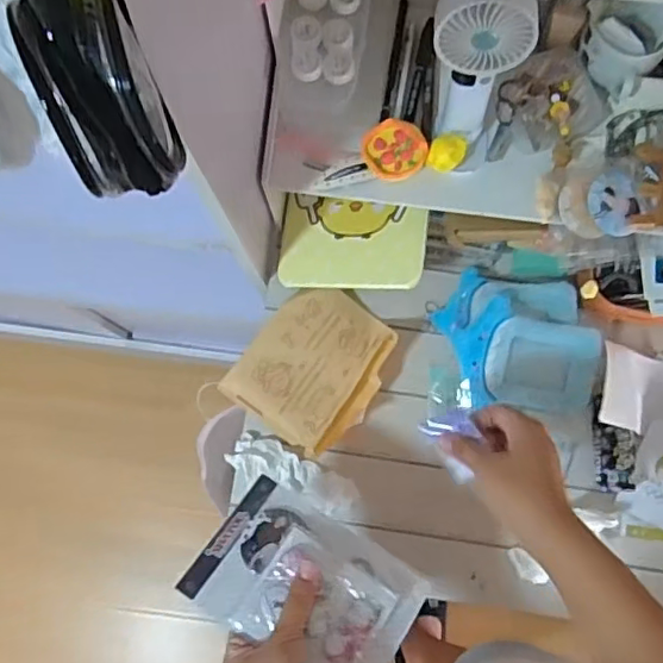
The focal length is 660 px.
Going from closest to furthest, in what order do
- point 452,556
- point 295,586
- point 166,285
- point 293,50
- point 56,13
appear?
point 56,13, point 295,586, point 293,50, point 452,556, point 166,285

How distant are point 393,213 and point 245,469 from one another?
0.959ft

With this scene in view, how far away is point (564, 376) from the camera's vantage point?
651 millimetres

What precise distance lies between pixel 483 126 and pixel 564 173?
0.085 meters

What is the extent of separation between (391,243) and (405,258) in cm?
2.2

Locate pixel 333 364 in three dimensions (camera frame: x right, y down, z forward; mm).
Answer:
(3, 36, 687)

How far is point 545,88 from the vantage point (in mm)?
598

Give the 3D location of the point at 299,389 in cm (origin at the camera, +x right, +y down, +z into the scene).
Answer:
(-3.3, 6.1, 68.0)

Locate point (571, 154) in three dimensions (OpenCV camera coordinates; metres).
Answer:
(0.220, -0.161, 0.608)

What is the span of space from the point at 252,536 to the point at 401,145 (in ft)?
1.199

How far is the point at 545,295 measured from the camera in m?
0.678

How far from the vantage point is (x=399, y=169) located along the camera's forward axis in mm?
607

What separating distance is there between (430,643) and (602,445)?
779mm

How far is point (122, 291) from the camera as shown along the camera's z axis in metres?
1.323

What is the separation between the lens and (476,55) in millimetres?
507

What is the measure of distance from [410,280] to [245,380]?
0.633 feet

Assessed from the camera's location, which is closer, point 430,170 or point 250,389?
point 430,170

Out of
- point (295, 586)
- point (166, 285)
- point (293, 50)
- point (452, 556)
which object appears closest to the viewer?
point (295, 586)

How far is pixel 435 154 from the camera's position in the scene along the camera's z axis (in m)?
0.605

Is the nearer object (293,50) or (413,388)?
(293,50)

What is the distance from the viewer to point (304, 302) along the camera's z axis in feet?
2.251

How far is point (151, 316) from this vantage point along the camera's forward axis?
1337mm

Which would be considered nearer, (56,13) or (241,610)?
(56,13)
